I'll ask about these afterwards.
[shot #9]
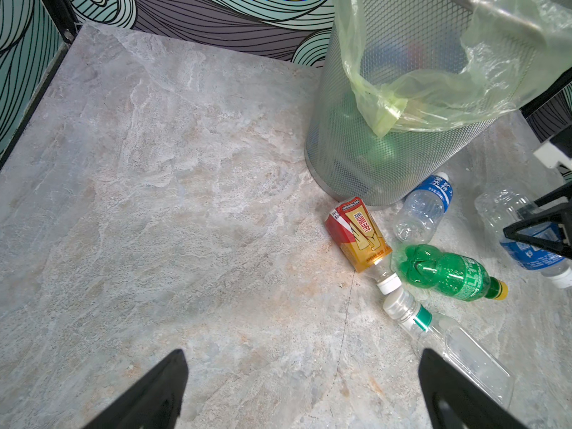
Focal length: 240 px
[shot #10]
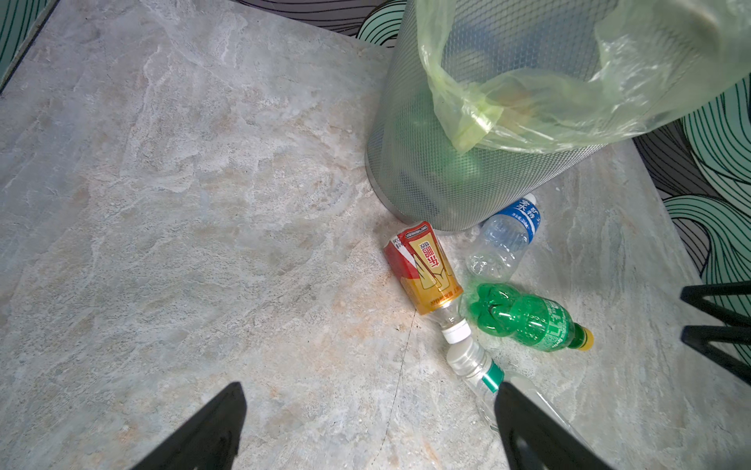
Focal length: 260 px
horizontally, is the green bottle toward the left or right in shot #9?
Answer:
Right
